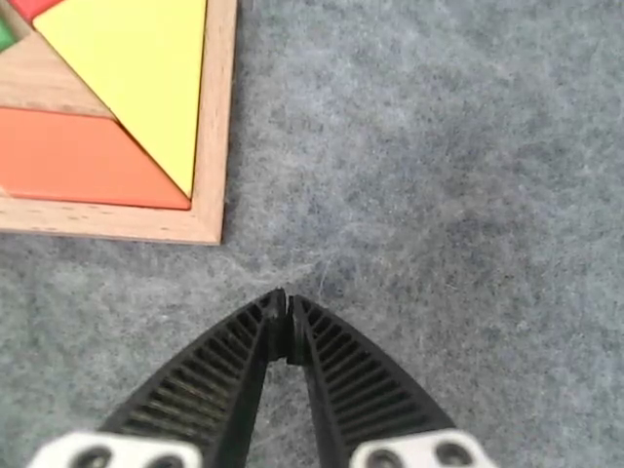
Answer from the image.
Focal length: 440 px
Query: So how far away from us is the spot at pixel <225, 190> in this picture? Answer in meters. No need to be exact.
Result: 0.14 m
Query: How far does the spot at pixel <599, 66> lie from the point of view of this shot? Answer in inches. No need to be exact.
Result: 7 in
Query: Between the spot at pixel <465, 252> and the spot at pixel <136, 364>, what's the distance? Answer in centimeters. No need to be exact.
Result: 11 cm
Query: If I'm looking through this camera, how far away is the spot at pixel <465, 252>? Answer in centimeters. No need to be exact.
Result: 15 cm
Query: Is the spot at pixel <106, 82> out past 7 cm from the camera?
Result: yes
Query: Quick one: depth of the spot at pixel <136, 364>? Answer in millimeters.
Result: 130 mm
